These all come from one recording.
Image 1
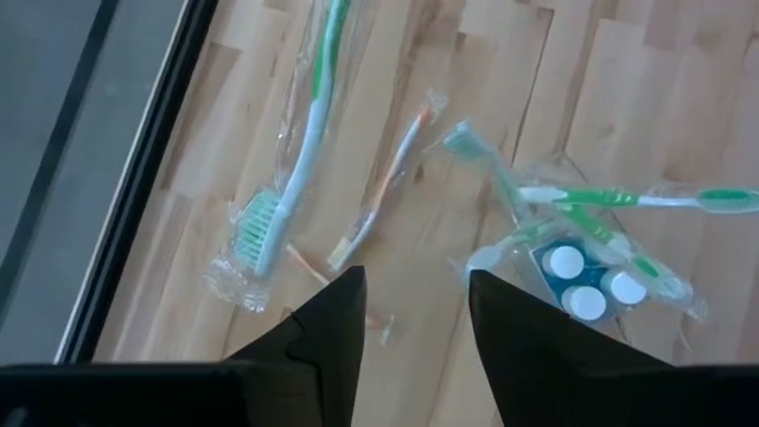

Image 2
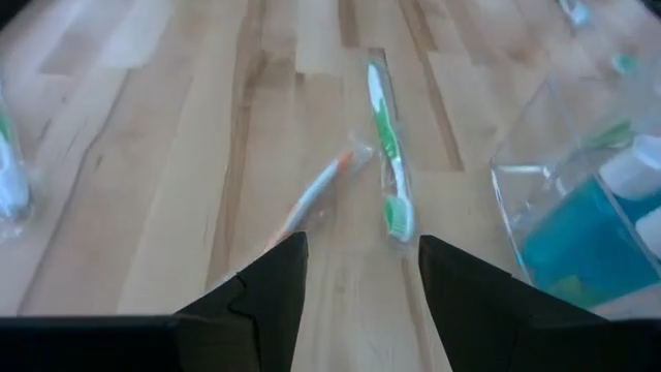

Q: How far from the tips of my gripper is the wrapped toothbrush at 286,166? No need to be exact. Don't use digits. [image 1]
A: Thirty-two centimetres
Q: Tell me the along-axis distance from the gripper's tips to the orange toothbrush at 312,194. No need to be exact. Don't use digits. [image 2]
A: Eleven centimetres
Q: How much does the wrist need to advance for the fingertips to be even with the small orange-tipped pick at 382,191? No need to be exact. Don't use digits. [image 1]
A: Twenty-seven centimetres
